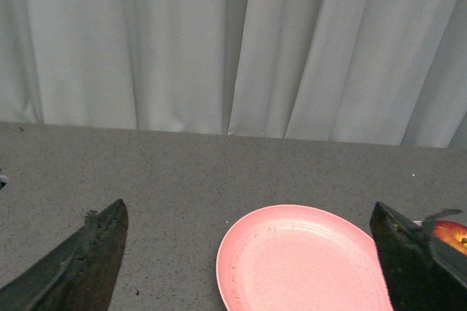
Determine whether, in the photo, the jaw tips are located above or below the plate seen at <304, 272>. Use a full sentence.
The jaw tips appear above the plate seen at <304, 272> in the photo.
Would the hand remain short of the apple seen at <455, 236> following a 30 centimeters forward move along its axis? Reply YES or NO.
NO.
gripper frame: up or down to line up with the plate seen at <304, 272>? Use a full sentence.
To aim directly at the plate seen at <304, 272>, the end effector must shift, in its own frame, down.
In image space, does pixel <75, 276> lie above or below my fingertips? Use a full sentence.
Pixel <75, 276> appears below the fingertips in the picture.
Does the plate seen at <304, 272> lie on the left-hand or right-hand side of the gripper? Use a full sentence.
The lateral correction needed for the plate seen at <304, 272> is to the right.
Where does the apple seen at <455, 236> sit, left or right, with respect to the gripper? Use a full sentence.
To grasp the apple seen at <455, 236>, the jaws have to slide right.
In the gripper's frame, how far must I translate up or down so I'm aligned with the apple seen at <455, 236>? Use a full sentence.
The up/down offset of the apple seen at <455, 236> from the tool axis, in the gripper's frame, is 21.0 centimeters down.
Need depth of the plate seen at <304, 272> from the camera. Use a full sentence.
The plate seen at <304, 272> sits 40.5 centimeters from the camera.
